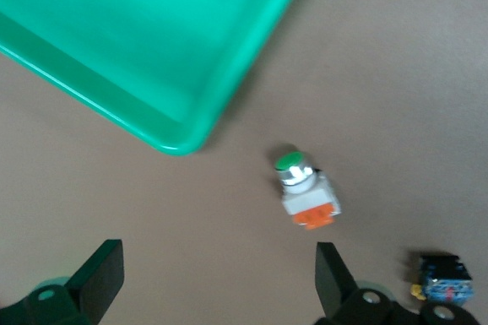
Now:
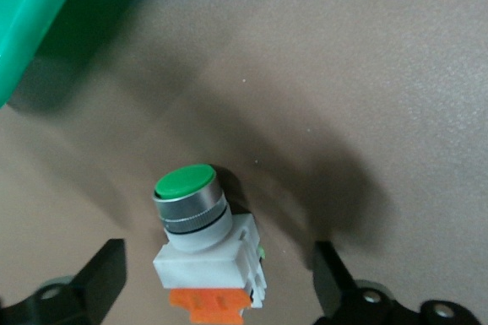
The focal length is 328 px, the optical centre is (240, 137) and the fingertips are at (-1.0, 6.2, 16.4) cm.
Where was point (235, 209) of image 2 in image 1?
[316, 170]
